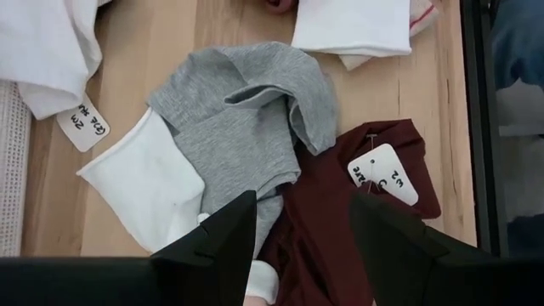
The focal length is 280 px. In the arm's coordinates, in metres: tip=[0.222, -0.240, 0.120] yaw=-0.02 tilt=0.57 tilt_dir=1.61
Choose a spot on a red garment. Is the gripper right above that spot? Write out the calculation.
Red garment: at (310, 252)
Where the gripper would land: (294, 209)
Gap right in the image ≈ 0.010 m
Gap up in the image ≈ -0.027 m
Image right, in the arm's axes = (cos(yaw), sin(yaw)) = (cos(-0.02), sin(-0.02)) = (1.000, -0.020)
Image up, in the arm's axes = (-sin(yaw), cos(yaw)) = (0.020, 1.000)
Move = gap right * image right + gap up * image up = 0.010 * (1.000, -0.020) + (-0.027) * (0.020, 1.000) = (0.009, -0.027) m
Target = tip + move = (0.222, -0.240) + (0.009, -0.027) = (0.231, -0.267) m
Distance to move = sqrt(0.009^2 + (-0.027)^2) = 0.028 m
Lined up (within 0.02 m)? 0.028 >= 0.02, so no
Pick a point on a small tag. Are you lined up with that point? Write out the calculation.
Small tag: at (83, 126)
Where the gripper would land: (294, 209)
Gap right in the image ≈ -0.190 m
Gap up in the image ≈ 0.075 m
Image right, in the arm's axes = (cos(yaw), sin(yaw)) = (cos(-0.02), sin(-0.02)) = (1.000, -0.020)
Image up, in the arm's axes = (-sin(yaw), cos(yaw)) = (0.020, 1.000)
Move = gap right * image right + gap up * image up = -0.190 * (1.000, -0.020) + 0.075 * (0.020, 1.000) = (-0.189, 0.079) m
Target = tip + move = (0.222, -0.240) + (-0.189, 0.079) = (0.033, -0.161) m
Distance to move = sqrt((-0.189)^2 + 0.079^2) = 0.205 m
Lined up (within 0.02 m)? 0.205 >= 0.02, so no
